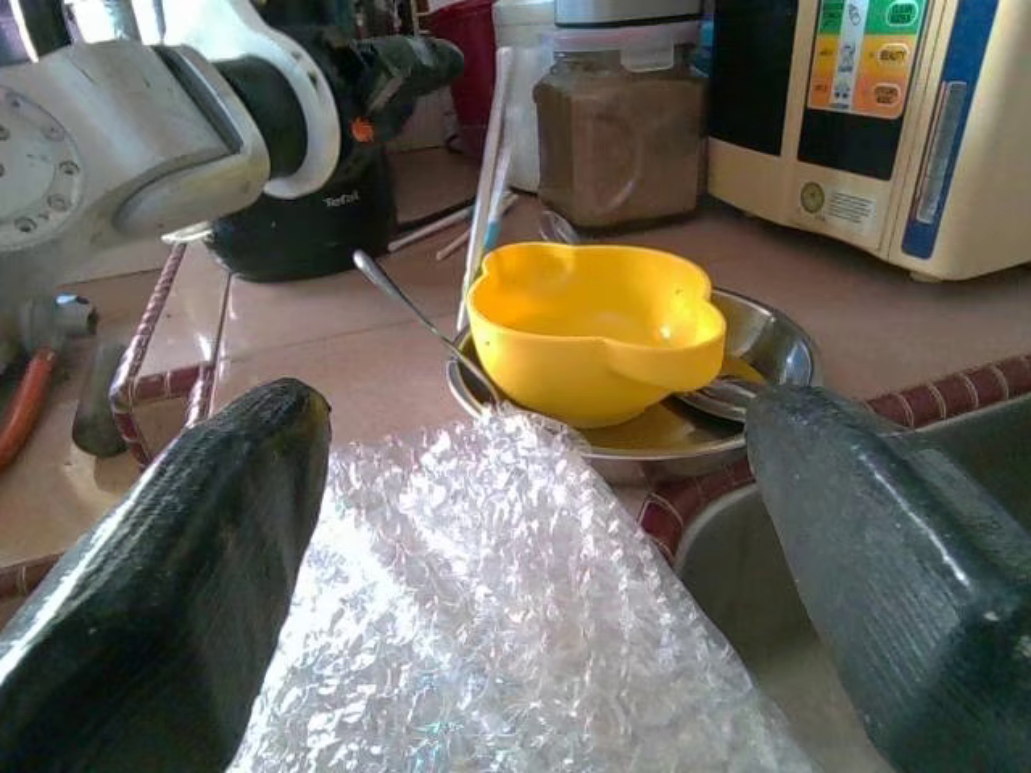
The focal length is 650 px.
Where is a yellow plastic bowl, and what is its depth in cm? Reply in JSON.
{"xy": [632, 305], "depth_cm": 32.1}
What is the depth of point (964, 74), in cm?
30.7
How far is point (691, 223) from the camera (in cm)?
51.4
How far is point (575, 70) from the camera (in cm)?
47.1
